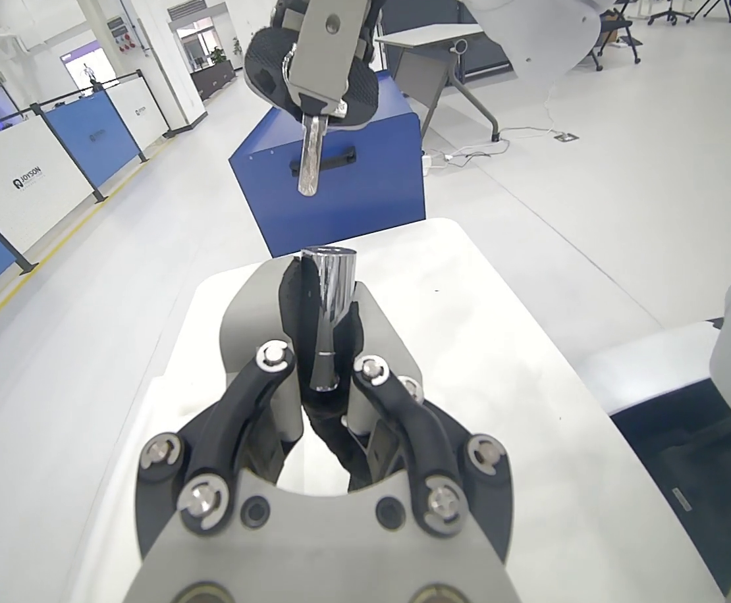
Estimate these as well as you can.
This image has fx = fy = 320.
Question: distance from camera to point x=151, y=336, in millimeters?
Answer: 1500 millimeters

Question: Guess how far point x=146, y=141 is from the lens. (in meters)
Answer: 4.437 meters

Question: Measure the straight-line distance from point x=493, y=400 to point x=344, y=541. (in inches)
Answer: 15.1 inches

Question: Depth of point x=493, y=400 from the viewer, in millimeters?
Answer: 397 millimeters

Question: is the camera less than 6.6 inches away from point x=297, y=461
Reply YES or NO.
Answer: NO

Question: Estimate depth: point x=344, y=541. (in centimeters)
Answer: 5.6 centimeters

